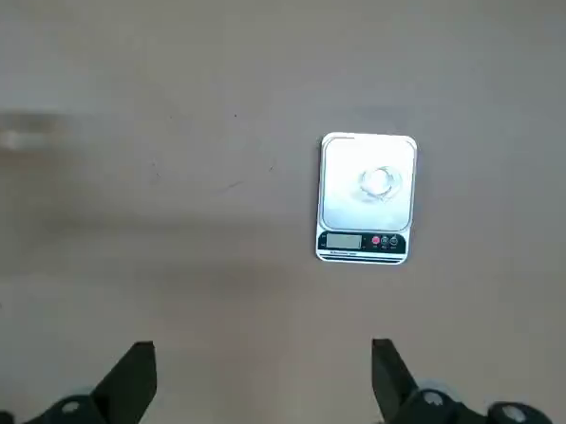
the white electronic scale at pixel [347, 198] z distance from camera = 568 mm
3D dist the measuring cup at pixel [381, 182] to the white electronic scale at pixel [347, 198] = 58 mm
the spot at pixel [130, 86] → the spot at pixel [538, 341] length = 795 mm
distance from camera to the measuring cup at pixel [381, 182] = 562 mm
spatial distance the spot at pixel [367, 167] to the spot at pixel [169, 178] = 316 mm
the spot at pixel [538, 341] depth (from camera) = 612 mm
